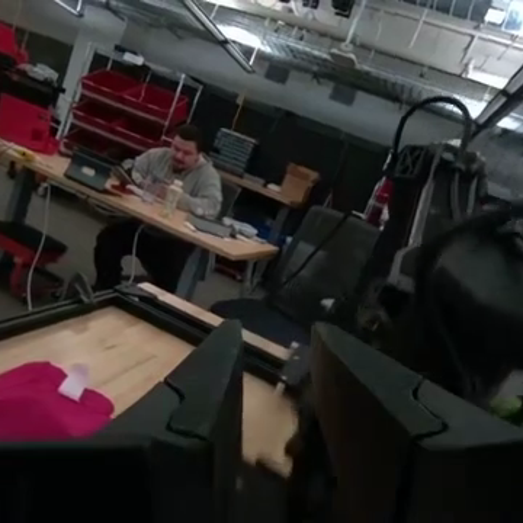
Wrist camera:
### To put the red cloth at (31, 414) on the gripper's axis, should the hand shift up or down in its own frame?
You'd move down.

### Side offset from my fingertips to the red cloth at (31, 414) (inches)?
6.6 inches left, more or less.

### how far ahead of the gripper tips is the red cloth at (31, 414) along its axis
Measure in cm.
20.0 centimeters along the approach axis.

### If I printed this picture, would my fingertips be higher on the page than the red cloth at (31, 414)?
Yes.

